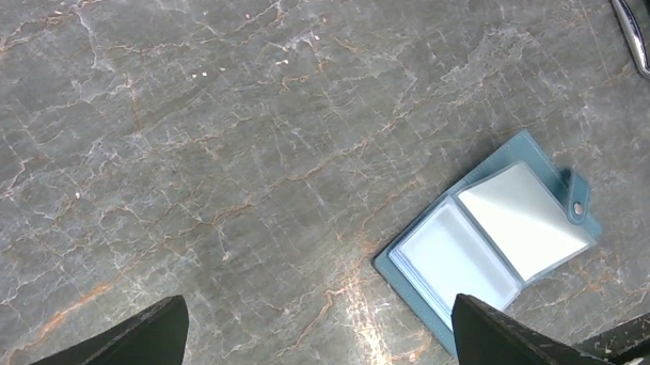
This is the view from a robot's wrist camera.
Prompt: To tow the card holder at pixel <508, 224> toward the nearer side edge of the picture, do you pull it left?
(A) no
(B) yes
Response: A

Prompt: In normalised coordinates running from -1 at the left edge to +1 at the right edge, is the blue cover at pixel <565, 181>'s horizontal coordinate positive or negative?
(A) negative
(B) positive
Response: B

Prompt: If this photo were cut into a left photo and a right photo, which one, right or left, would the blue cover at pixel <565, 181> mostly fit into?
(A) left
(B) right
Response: B

